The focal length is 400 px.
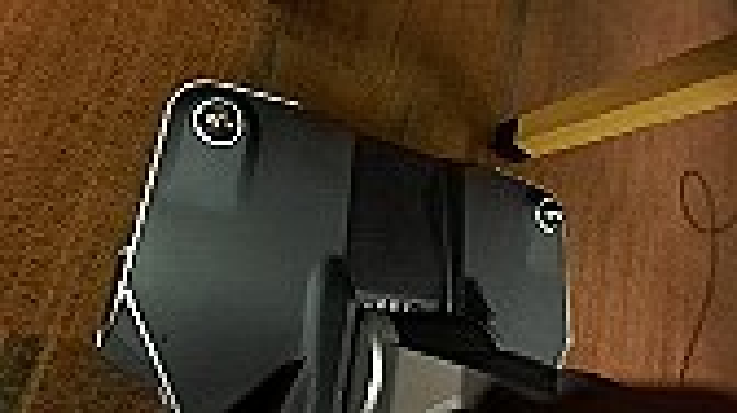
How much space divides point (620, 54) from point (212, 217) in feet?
4.886

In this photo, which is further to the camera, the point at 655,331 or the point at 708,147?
the point at 708,147

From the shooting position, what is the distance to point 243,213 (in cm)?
45.4

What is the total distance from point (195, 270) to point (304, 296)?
0.408 feet

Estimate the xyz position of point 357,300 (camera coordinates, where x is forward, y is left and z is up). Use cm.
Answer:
(50.6, 1.3, -12.0)

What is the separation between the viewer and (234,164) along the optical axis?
45.8 cm

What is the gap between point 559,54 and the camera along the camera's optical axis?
3.980 feet

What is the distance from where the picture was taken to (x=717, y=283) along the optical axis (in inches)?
60.64

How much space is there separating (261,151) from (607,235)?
1.181 metres

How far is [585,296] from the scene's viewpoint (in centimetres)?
117.2

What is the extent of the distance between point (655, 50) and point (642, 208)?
0.611 meters

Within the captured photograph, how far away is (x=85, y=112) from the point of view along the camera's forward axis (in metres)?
0.638

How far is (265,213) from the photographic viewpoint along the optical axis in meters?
0.464

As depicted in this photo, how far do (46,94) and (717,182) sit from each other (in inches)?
85.18

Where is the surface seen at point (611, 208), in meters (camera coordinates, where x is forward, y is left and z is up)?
(1.271, -0.778, -0.006)

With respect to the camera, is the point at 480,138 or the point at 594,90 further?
the point at 480,138

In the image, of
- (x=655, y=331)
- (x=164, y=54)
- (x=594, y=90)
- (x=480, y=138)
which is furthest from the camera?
(x=655, y=331)

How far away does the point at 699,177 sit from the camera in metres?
1.552

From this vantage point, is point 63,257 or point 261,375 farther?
point 63,257

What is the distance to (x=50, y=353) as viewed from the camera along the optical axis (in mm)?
582

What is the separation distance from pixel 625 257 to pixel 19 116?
5.060 ft

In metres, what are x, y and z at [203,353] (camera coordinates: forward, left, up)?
(0.419, 0.172, -0.154)

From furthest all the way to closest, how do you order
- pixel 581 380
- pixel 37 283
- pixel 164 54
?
pixel 164 54
pixel 37 283
pixel 581 380
